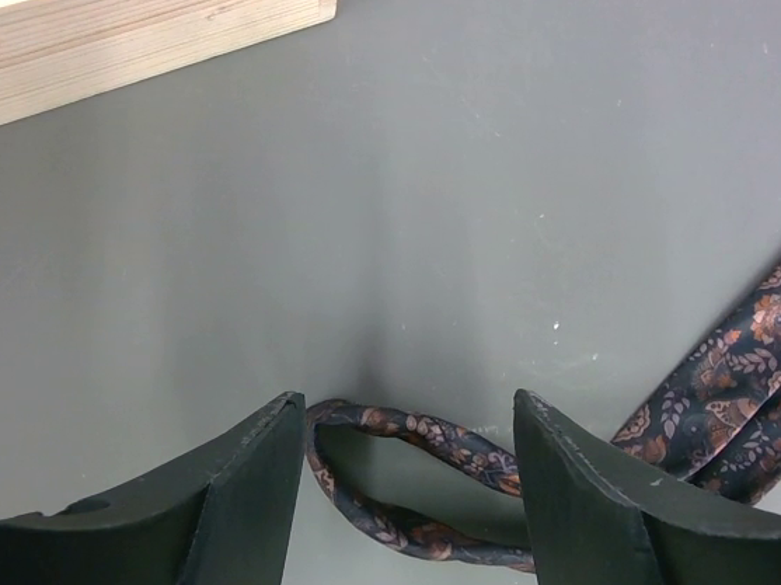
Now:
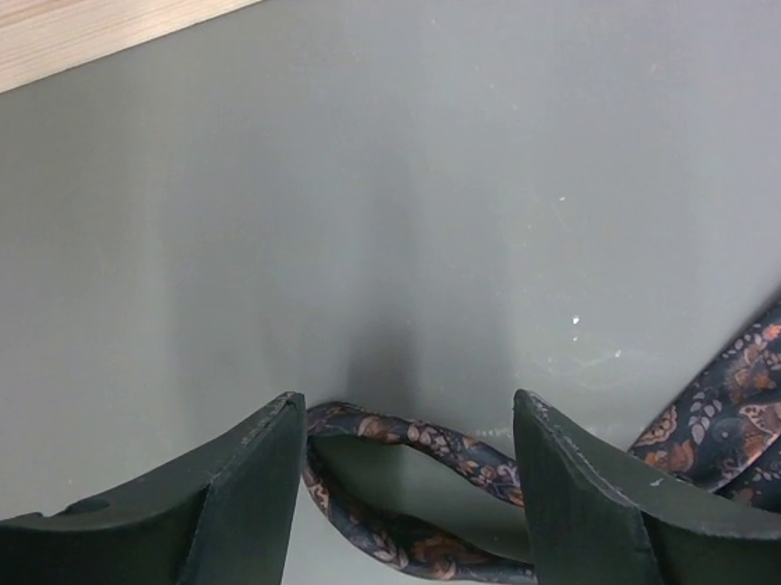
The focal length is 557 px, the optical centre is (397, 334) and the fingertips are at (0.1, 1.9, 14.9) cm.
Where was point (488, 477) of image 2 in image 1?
[480, 465]
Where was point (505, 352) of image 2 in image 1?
[491, 355]
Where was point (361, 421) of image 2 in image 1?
[363, 411]
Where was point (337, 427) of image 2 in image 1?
[342, 416]
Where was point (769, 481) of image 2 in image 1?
[734, 472]
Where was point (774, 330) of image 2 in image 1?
[734, 335]
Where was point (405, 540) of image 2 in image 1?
[404, 526]
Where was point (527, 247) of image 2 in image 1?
[509, 259]
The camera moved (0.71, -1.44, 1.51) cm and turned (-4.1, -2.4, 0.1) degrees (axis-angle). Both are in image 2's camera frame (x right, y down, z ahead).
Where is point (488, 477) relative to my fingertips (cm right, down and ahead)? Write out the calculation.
Same point in image 1: (480, 465)
Lens distortion: small
With the camera's turn undone = (480, 465) rotated by (4.1, 2.4, -0.1) degrees = (503, 424)
Disparity in y = 424 − 477 = -53 px
Pixels from centre = 424 − 334 = 90 px
Depth = (focal length × move down − pixels from centre × move ahead) ÷ disparity = (557 × (-1.44) − 90 × 1.51) ÷ (-53) = (-802.08 − 135.9) ÷ (-53) = -937.98 ÷ (-53) = 17.7 cm
Right of the camera = (x − centre x) × depth ÷ focal length = (488 − 397) × 17.7 ÷ 557 = 2.9 cm
Down from the camera = (y − centre y) × depth ÷ focal length = (477 − 334) × 17.7 ÷ 557 = 4.5 cm
Offset = (right, down, depth) − fingertips = (2.9, 4.5, 17.7) − (0.1, 1.9, 14.9) = (2.8, 2.6, 2.8) cm
Is that point where the fingertips would close? no
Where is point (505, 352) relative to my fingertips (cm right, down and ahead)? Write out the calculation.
Same point in image 1: (491, 355)
Lens distortion: small
With the camera's turn undone = (491, 355) rotated by (4.1, 2.4, -0.1) degrees = (515, 315)
Disparity in y = 315 − 352 = -37 px
Pixels from centre = 315 − 334 = -19 px
Depth = (focal length × move down − pixels from centre × move ahead) ÷ disparity = (557 × (-1.44) − (-19) × 1.51) ÷ (-37) = (-802.08 − (-28.69)) ÷ (-37) = -773.39 ÷ (-37) = 20.9 cm
Right of the camera = (x − centre x) × depth ÷ focal length = (505 − 397) × 20.9 ÷ 557 = 4.1 cm
Down from the camera = (y − centre y) × depth ÷ focal length = (352 − 334) × 20.9 ÷ 557 = 0.7 cm
Offset = (right, down, depth) − fingertips = (4.1, 0.7, 20.9) − (0.1, 1.9, 14.9) = (4.0, -1.2, 6.0) cm
Is that point where the fingertips would close? no
